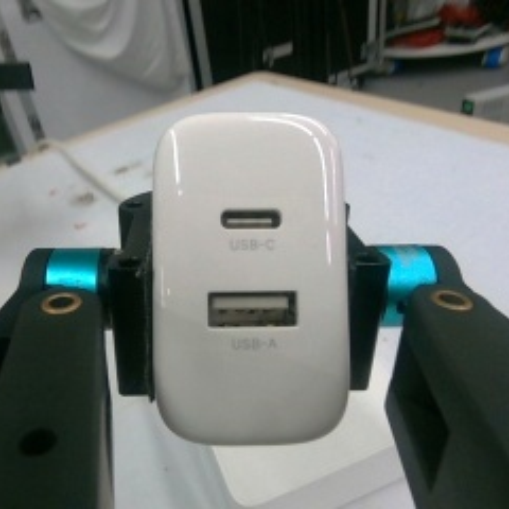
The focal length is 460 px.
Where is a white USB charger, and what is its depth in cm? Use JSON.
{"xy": [249, 276], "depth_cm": 8.1}
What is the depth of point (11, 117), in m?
1.985
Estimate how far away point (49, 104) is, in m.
1.976
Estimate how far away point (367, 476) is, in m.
0.184
